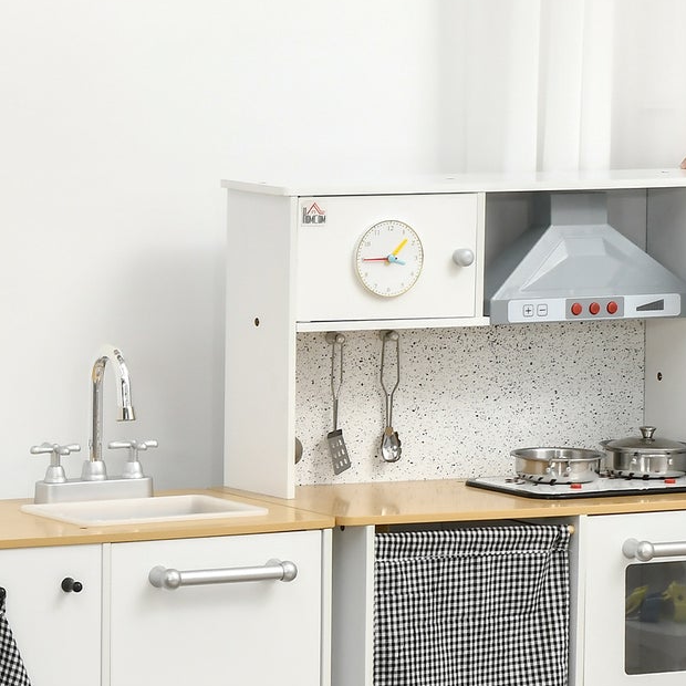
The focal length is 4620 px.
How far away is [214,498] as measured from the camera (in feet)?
19.6

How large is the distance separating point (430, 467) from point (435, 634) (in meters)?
0.72

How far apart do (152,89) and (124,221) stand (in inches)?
7.3

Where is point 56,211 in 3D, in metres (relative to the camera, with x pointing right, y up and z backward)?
(-0.38, 0.18, -6.21)

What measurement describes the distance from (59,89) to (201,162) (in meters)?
0.27

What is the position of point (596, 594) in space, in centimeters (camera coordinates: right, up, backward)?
(33, -33, -596)

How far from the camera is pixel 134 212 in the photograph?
20.6ft

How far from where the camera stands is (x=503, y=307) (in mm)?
6141

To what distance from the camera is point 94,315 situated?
6263 millimetres

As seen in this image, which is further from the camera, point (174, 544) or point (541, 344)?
point (541, 344)

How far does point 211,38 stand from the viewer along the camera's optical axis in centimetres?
634

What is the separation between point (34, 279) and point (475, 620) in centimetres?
81

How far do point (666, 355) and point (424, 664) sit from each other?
0.96m

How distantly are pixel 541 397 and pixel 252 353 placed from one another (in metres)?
0.70

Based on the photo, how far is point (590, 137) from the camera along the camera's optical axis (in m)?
6.55

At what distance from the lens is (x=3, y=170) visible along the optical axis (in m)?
6.15

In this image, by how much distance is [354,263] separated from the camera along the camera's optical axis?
19.6ft

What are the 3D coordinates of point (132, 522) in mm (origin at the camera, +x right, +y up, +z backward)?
(-255, -218, -5593)

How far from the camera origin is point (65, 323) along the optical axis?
6236mm

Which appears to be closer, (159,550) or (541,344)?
(159,550)
